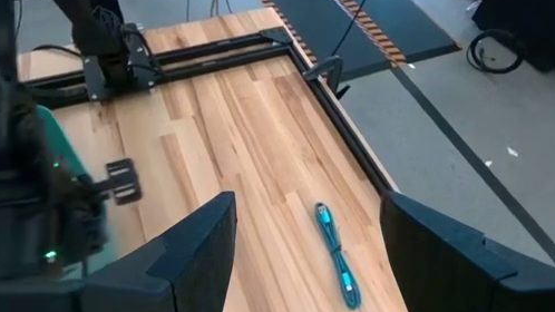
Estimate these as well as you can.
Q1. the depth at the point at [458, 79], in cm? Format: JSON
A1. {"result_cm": 211.7}

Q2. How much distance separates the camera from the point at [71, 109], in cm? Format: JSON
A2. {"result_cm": 69.5}

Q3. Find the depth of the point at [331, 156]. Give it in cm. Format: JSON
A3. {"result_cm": 68.3}

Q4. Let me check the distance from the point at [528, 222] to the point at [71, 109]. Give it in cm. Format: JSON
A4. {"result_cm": 181.6}

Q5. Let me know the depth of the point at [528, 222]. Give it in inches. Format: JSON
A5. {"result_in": 63.5}

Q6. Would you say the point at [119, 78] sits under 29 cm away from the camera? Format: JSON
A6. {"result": false}

